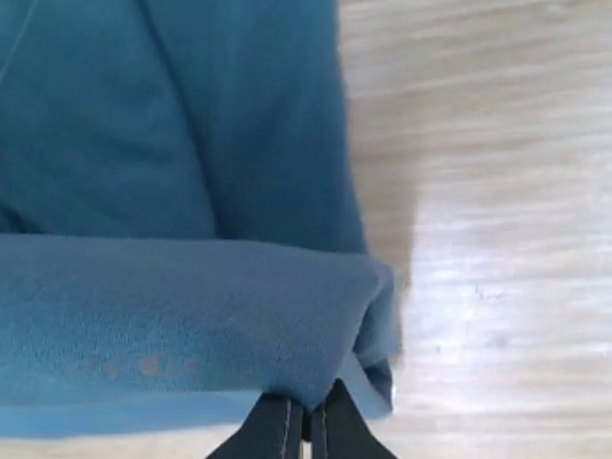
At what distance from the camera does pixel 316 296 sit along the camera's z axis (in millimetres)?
155

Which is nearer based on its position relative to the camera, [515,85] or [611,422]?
[515,85]

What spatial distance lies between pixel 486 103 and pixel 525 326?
9.0 centimetres

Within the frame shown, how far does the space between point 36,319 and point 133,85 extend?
142 mm

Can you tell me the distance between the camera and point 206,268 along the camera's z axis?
0.168 m

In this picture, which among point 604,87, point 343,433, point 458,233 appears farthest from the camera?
point 458,233

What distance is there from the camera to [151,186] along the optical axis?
11.20 inches

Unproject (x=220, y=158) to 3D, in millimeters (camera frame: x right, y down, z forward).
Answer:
(-34, -27, 280)

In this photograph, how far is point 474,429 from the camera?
0.968ft

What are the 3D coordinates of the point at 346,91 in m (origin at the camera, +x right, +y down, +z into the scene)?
(0.016, -0.052, 0.270)

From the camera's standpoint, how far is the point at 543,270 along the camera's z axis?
0.270 metres

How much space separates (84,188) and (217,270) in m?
0.144

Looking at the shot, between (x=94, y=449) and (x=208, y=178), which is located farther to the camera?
(x=94, y=449)

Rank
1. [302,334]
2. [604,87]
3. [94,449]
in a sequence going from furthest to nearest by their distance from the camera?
[94,449] > [604,87] > [302,334]

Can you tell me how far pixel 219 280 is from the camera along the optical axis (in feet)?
0.529

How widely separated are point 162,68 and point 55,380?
151 millimetres

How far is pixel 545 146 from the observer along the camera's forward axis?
258 mm

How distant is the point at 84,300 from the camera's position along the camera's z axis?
0.160 m

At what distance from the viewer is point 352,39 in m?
0.264

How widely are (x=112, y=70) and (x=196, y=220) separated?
66 millimetres

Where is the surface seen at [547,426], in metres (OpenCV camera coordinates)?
(0.103, 0.084, 0.287)

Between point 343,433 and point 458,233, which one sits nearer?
point 343,433

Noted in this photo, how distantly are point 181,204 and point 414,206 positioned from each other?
0.305 feet
